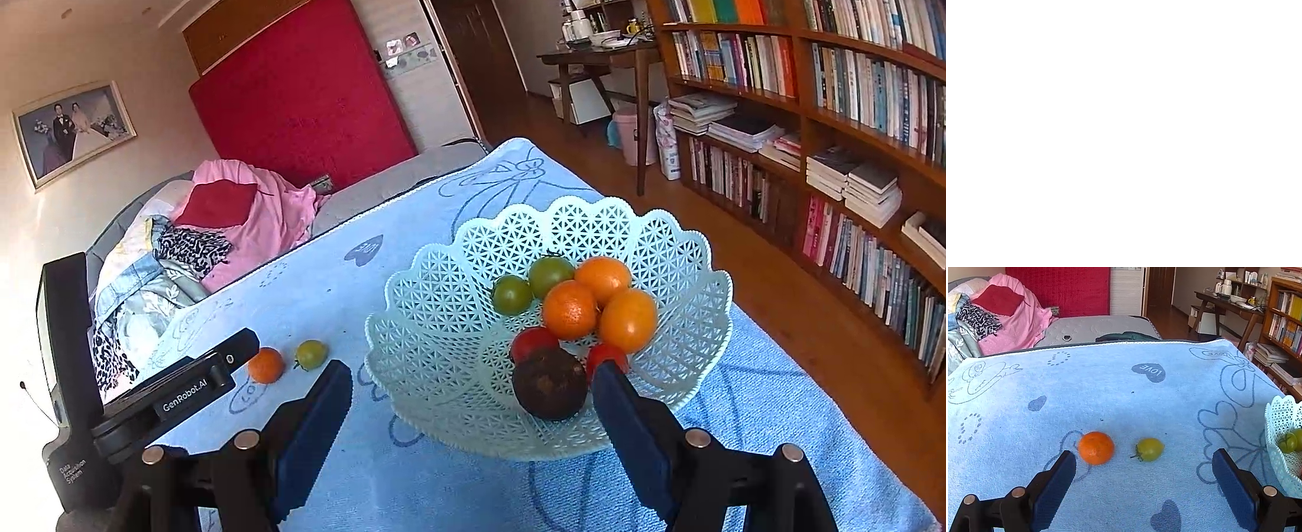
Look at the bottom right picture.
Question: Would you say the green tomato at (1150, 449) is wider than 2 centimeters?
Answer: Yes.

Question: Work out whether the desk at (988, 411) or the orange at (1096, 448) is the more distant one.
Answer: The desk.

